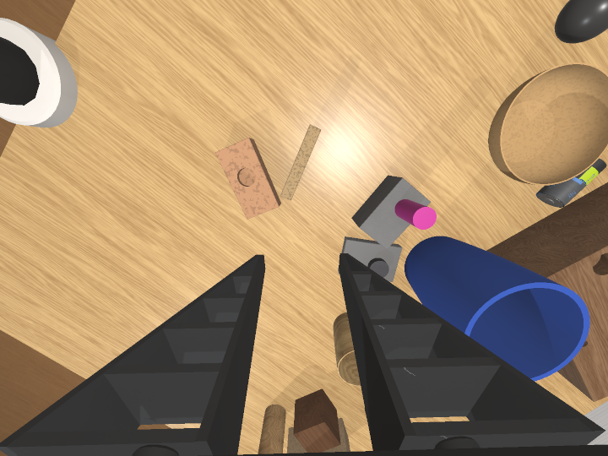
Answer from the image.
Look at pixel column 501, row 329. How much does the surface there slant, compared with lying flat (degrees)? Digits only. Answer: 89
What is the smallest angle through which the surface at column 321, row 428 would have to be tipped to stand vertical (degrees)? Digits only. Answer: 89
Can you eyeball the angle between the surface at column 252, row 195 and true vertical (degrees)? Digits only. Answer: 90
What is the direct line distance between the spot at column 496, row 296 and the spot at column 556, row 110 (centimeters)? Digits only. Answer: 21.4
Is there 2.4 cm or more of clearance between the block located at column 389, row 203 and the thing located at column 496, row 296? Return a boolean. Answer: true
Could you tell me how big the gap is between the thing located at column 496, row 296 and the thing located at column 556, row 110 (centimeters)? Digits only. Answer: 7.2
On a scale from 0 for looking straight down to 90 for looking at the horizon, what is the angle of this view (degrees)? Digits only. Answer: 16
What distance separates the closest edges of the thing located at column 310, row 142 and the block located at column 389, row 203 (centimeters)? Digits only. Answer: 7.2
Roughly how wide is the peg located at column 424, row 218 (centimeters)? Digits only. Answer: 1.9
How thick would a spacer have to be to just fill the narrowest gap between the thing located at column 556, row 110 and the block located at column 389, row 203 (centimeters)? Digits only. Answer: 7.2
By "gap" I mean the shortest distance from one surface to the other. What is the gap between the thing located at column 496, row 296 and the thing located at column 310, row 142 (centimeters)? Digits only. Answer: 15.2
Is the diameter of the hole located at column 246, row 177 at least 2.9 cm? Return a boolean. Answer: false
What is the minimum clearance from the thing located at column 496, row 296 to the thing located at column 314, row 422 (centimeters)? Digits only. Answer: 19.6
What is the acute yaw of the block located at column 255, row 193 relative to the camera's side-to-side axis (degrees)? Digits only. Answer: 68
